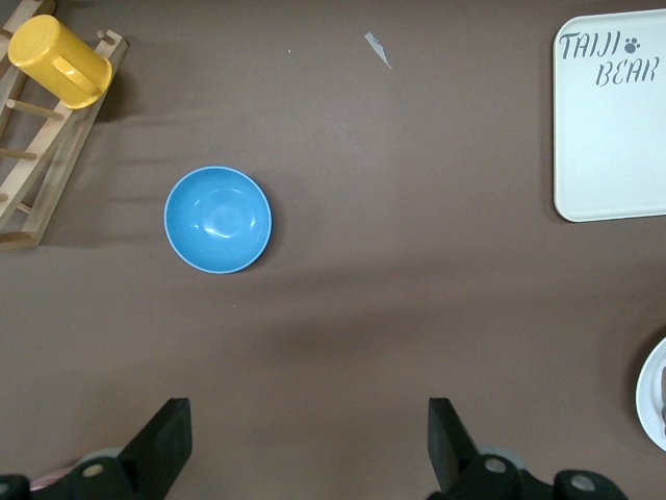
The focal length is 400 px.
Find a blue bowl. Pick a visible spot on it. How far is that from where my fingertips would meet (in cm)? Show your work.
Where the fingertips would meet: at (311, 407), depth ≈ 16.4 cm
Blue bowl: at (215, 208), depth ≈ 53.9 cm
Forward = object depth - fingertip depth = 53.9 - 16.4 = 37.5 cm
Right of the fingertips ≈ -15.1 cm
Down from the fingertips ≈ -12.3 cm
Total distance = √(forward² + right² + down²) = √(37.5² + (-15.1)² + (-12.3)²) = 42.3 cm
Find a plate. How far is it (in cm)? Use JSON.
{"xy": [609, 56], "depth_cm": 52.8}
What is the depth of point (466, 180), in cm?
54.9
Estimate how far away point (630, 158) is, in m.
0.547
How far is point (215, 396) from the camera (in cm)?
59.1
